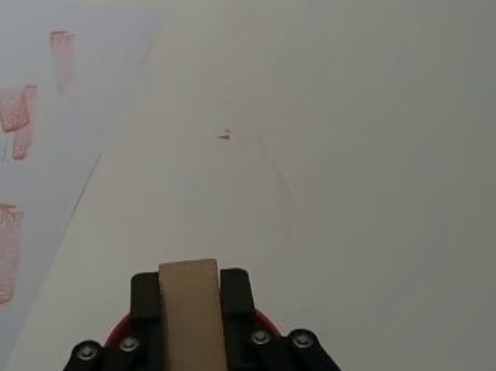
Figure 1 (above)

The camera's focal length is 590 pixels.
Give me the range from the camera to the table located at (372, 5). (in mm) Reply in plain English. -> That's 302 millimetres.
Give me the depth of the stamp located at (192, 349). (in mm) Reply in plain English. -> It's about 153 millimetres away.
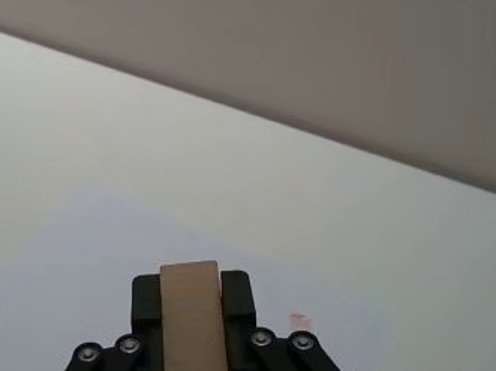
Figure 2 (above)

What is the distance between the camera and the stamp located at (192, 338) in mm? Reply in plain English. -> 154 millimetres or so.
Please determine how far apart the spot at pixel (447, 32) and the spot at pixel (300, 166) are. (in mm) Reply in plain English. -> 128 millimetres or so.
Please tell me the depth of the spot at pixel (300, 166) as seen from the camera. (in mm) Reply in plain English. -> I'd estimate 423 millimetres.
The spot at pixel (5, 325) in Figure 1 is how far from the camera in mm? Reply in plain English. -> The spot at pixel (5, 325) in Figure 1 sits about 205 millimetres away.
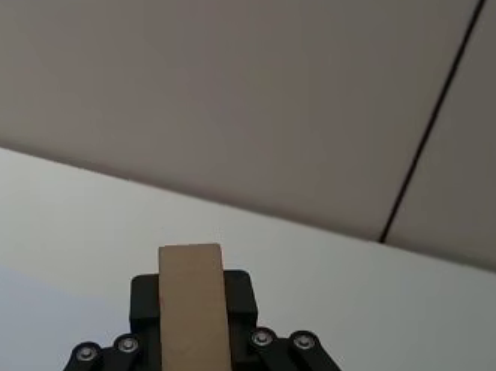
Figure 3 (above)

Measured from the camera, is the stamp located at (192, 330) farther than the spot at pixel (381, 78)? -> No
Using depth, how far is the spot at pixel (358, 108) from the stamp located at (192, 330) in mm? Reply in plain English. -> About 283 millimetres.
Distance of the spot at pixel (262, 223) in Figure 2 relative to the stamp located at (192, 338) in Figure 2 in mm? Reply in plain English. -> Close to 231 millimetres.
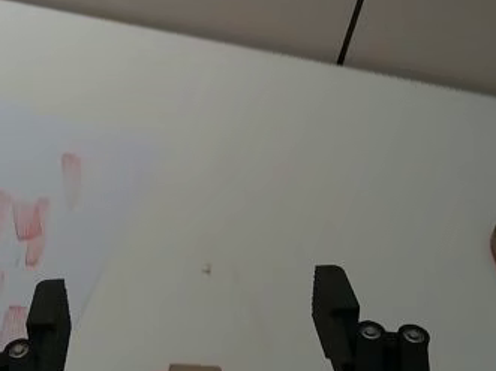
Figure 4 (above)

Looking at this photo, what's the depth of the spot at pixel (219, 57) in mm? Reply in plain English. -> Roughly 403 millimetres from the viewpoint.
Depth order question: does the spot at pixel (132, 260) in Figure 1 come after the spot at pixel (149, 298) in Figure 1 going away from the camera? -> Yes
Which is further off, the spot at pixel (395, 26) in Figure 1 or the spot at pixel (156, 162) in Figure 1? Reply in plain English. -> The more distant is the spot at pixel (395, 26) in Figure 1.
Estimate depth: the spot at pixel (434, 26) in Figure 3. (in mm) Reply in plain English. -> The spot at pixel (434, 26) in Figure 3 sits about 366 millimetres away.
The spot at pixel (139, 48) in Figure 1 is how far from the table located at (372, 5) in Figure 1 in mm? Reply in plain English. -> Somewhere around 120 millimetres.
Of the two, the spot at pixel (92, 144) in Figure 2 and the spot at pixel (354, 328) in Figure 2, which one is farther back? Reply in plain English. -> It would be the spot at pixel (92, 144) in Figure 2.
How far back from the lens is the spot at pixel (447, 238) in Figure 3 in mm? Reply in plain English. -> About 460 millimetres.
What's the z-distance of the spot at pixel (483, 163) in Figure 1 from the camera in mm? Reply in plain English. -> Roughly 261 millimetres.
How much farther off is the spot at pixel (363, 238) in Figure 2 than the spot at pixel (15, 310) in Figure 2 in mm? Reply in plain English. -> 70 millimetres farther.
